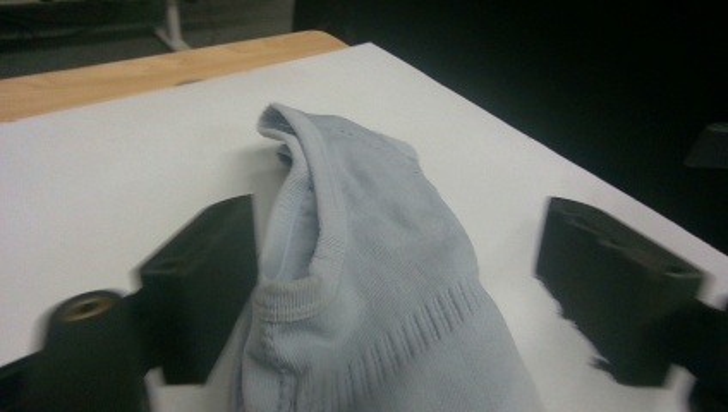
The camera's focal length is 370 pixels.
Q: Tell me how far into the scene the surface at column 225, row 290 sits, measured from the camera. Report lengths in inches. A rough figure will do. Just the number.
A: 3
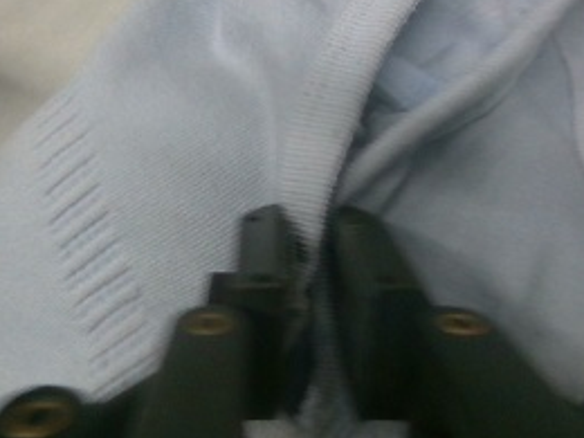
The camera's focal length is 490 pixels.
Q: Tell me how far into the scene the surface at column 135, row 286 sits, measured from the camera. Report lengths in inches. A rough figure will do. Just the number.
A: 4
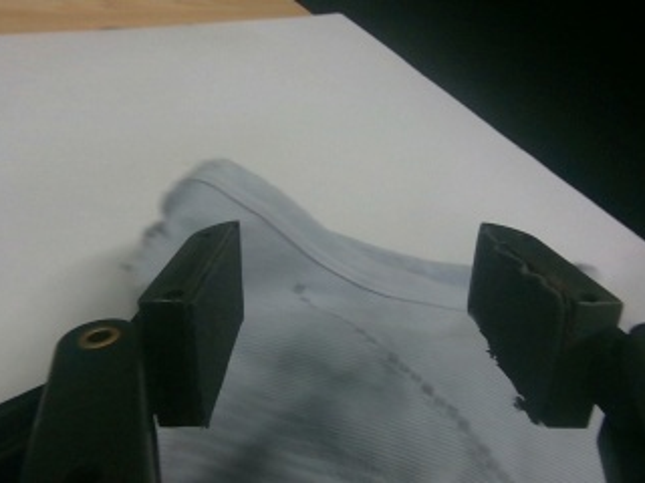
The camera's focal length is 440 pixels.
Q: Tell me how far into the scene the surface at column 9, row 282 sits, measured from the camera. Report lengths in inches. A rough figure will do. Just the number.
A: 7
